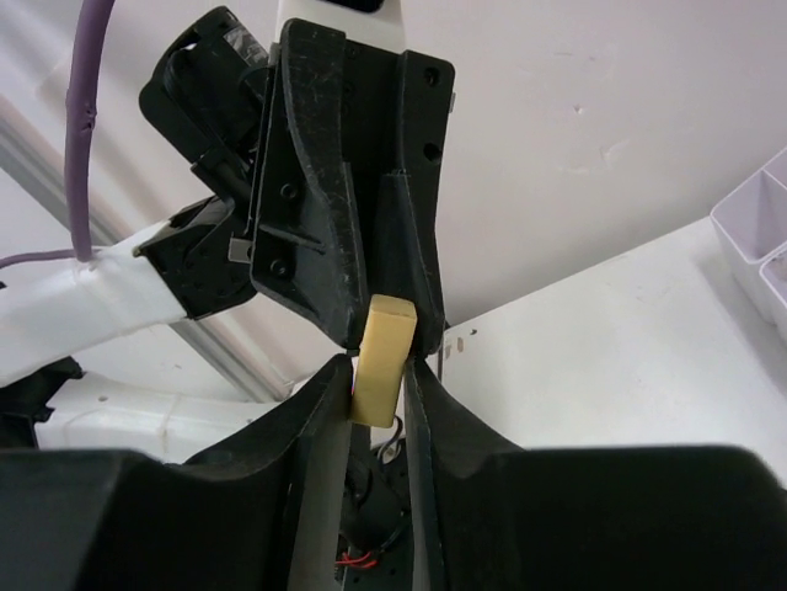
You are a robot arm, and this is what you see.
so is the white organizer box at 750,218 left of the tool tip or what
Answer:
No.
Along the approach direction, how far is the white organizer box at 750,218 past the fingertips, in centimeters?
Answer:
Roughly 25.0 cm.
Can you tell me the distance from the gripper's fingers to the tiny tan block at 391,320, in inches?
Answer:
Roughly 1.0 in.
